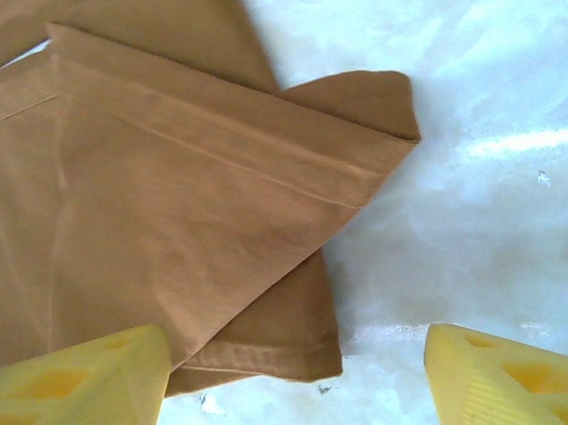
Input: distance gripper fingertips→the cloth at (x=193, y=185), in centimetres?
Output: 10.7 cm
